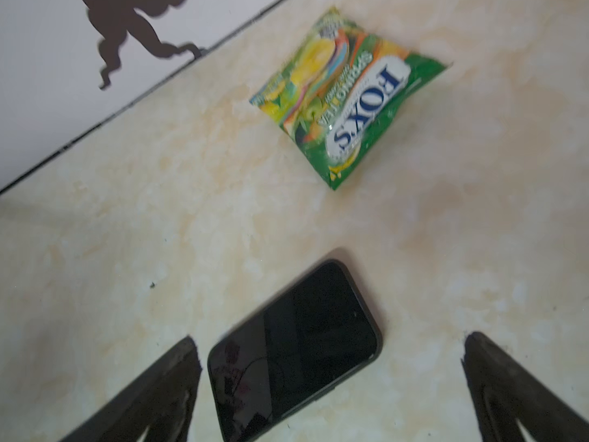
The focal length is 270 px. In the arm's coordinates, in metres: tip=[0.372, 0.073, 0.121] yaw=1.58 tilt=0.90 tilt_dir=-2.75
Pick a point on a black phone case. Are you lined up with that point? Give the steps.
Black phone case: at (324, 390)
Going straight down, the gripper lands at: (398, 321)
Error right in the picture ≈ -0.054 m
Error up in the picture ≈ -0.044 m
Picture right, in the arm's axes = (cos(yaw), sin(yaw)) = (cos(1.58), sin(1.58)) = (-0.009, 1.000)
Picture up, in the arm's axes = (-sin(yaw), cos(yaw)) = (-1.000, -0.009)
Move = error right × picture right + error up × picture up = -0.054 × (-0.009, 1.000) + (-0.044) × (-1.000, -0.009) = (0.044, -0.054) m
Target = tip + move = (0.372, 0.073) + (0.044, -0.054) = (0.416, 0.019) m
Length of the move = √(0.044² + (-0.054)²) = 0.070 m
Lined up (within 0.02 m)? 0.070 ≥ 0.02, so no
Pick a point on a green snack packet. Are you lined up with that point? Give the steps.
Green snack packet: at (335, 96)
Going straight down, the gripper lands at: (398, 321)
Error right in the picture ≈ -0.036 m
Error up in the picture ≈ 0.177 m
Picture right, in the arm's axes = (cos(yaw), sin(yaw)) = (cos(1.58), sin(1.58)) = (-0.009, 1.000)
Picture up, in the arm's axes = (-sin(yaw), cos(yaw)) = (-1.000, -0.009)
Move = error right × picture right + error up × picture up = -0.036 × (-0.009, 1.000) + 0.177 × (-1.000, -0.009) = (-0.177, -0.038) m
Target = tip + move = (0.372, 0.073) + (-0.177, -0.038) = (0.195, 0.035) m
Length of the move = √((-0.177)² + (-0.038)²) = 0.181 m
Lined up (within 0.02 m)? 0.181 ≥ 0.02, so no
